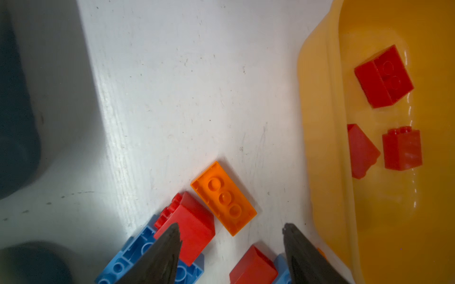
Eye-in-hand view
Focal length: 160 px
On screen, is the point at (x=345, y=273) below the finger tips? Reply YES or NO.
YES.
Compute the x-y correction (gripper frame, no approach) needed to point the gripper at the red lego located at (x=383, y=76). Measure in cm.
Move 15.9 cm right and 6.9 cm up.
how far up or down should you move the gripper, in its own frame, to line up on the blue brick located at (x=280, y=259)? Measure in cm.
Go 9.7 cm down.
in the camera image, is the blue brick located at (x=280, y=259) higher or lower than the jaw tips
The blue brick located at (x=280, y=259) is lower in the camera image.
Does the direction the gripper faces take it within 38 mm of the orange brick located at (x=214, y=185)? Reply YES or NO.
YES
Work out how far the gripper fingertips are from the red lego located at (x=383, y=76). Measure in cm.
20.5 cm away.
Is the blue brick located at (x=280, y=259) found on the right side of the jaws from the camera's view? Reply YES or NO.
YES
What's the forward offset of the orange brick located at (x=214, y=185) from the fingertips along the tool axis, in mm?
That'd be 58 mm.
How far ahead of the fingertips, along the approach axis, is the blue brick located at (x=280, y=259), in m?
About 0.037 m.
